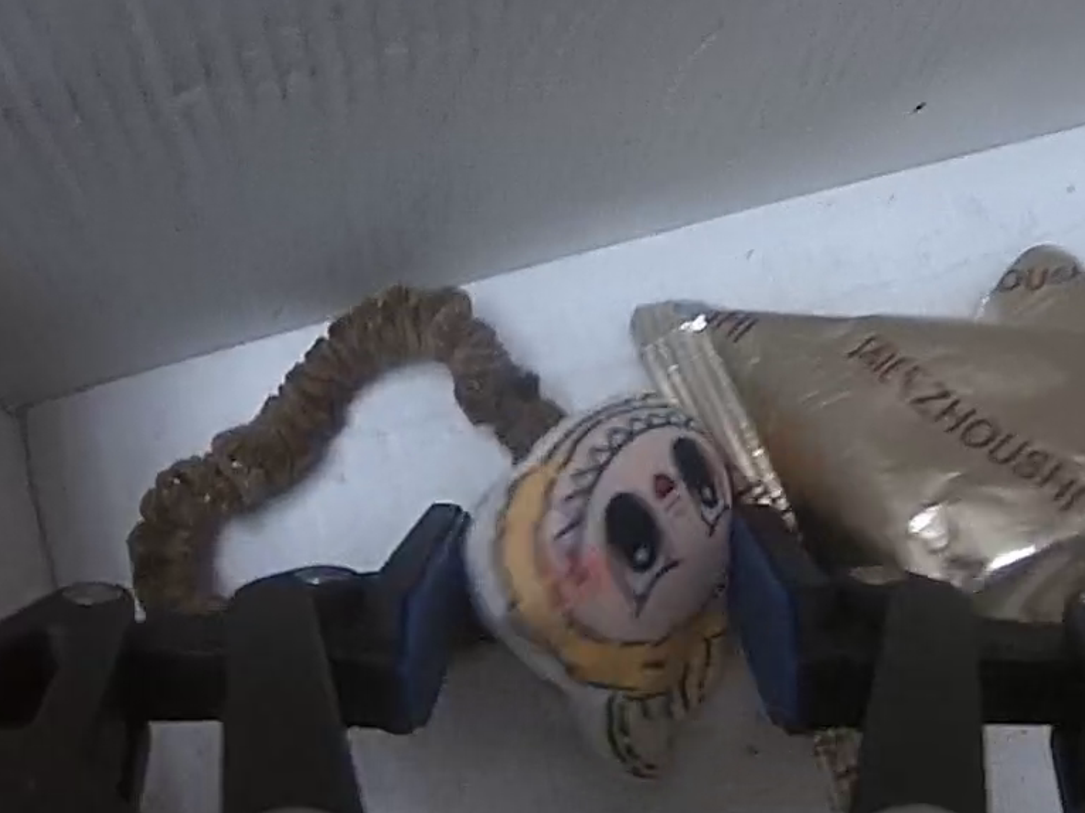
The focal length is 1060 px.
Which way in the image, up or down, should the robot move the box at (7, 211) to put it at the small plush doll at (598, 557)?
down
left or right: which way does the box at (7, 211) go to reach the small plush doll?
right
Is the small plush doll less than 70 millimetres wide from edge to edge? Write 1 for yes and 0 for no.
1
